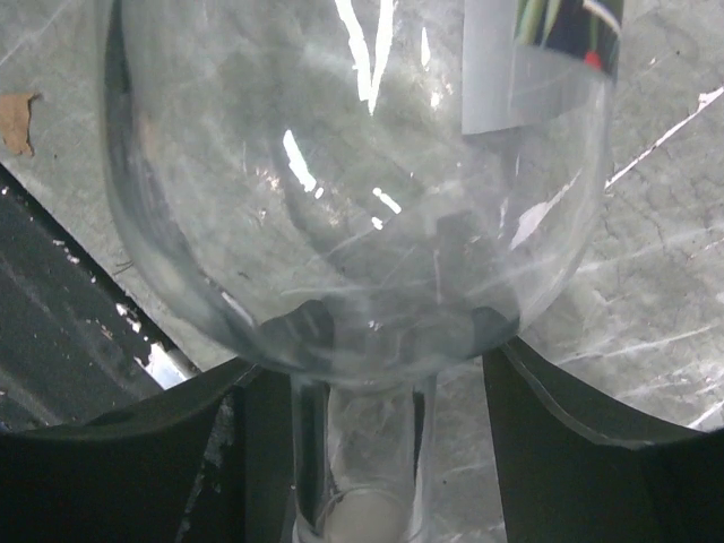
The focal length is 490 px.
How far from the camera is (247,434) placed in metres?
0.094

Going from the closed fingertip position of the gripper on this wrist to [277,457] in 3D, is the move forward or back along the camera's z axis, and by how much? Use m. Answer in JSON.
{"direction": "back", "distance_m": 0.036}

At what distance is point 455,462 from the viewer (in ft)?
0.524

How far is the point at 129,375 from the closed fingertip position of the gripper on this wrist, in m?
0.089

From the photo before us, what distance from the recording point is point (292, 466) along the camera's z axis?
127 millimetres

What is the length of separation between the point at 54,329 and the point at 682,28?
8.28 inches

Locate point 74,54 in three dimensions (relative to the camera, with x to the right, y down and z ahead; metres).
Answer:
(-0.084, -0.063, 0.152)

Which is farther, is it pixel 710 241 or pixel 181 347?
pixel 181 347

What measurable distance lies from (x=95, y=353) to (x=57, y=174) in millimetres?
57

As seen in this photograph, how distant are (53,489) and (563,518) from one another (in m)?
0.059

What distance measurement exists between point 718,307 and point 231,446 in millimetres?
143

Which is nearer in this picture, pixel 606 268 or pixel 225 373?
pixel 225 373

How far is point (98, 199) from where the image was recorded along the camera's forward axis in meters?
0.159

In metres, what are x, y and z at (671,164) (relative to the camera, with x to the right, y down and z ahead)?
(0.090, -0.031, 0.134)

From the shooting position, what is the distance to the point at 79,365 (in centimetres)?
16.9

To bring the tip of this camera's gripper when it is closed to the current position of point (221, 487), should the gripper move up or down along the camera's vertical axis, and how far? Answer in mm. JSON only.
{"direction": "down", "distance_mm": 17}

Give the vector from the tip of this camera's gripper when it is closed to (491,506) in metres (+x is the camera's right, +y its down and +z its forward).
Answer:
(0.033, 0.061, 0.012)

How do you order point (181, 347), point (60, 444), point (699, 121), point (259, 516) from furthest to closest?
point (181, 347), point (699, 121), point (259, 516), point (60, 444)

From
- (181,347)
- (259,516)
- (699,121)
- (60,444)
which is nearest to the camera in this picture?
(60,444)

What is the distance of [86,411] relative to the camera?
0.171 meters

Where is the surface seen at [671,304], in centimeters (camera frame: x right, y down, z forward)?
(9.5, 1.0, 14.1)

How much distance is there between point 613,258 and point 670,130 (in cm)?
4.0

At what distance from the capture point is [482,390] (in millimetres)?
154

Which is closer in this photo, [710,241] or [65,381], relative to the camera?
[710,241]

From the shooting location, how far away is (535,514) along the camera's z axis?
0.255ft

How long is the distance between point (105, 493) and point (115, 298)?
0.119 m

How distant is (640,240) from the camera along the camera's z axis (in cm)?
13.9
